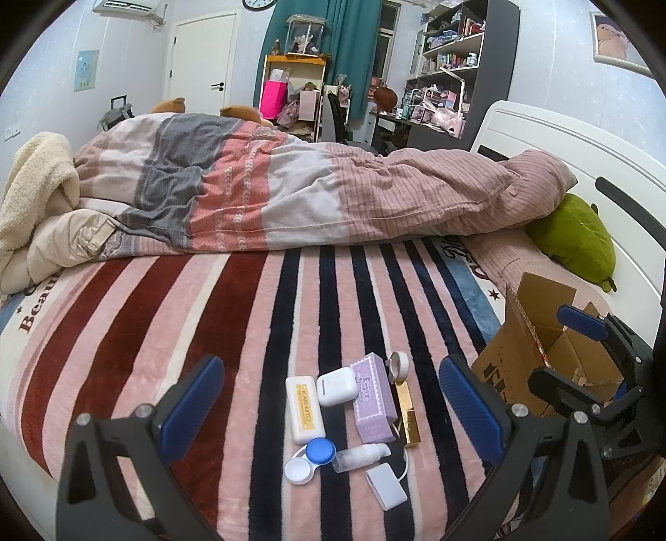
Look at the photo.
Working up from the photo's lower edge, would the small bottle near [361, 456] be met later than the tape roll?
no
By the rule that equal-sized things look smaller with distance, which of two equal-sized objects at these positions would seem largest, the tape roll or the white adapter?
the white adapter
